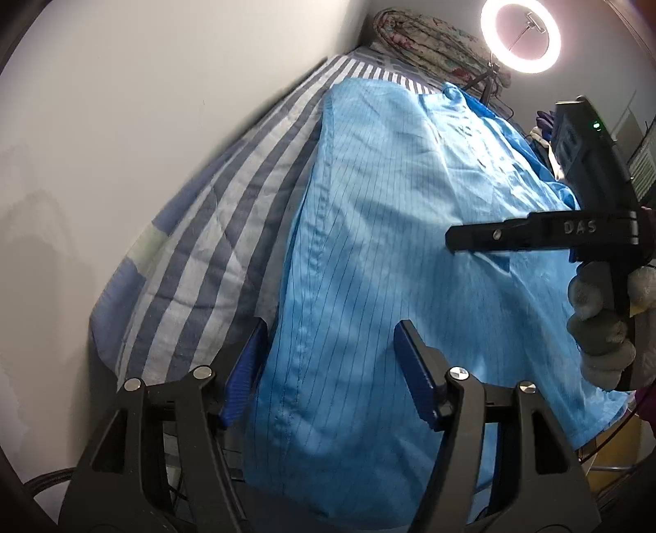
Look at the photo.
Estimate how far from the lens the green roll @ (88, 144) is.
Not in frame.
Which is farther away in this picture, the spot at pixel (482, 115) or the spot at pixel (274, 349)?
The spot at pixel (482, 115).
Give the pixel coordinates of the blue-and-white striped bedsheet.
(230, 229)
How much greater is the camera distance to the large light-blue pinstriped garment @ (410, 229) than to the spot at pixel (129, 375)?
Approximately 9.5 centimeters.
